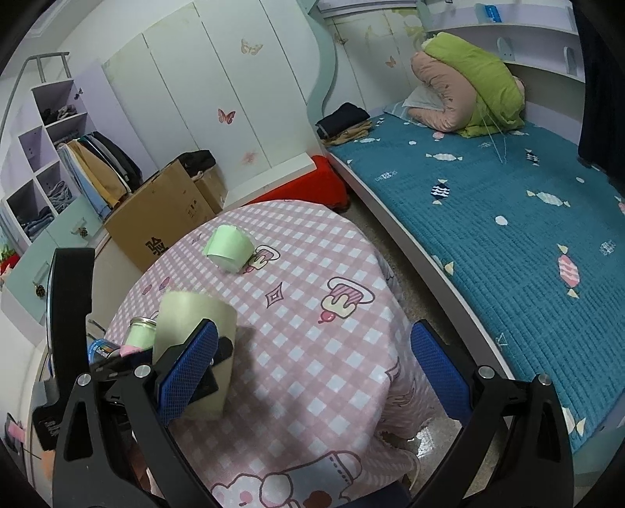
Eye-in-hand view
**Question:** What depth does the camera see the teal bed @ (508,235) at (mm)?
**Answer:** I'd estimate 485 mm.

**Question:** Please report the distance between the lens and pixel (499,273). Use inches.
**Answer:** 16.9 in, roughly.

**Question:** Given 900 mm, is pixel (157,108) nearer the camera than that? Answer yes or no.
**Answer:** No.

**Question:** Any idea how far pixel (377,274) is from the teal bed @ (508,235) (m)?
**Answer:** Best guess: 0.530 m.

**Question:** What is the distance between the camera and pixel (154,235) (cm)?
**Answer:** It's about 99.5 cm away.

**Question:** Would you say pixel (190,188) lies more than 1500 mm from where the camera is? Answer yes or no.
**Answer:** No.

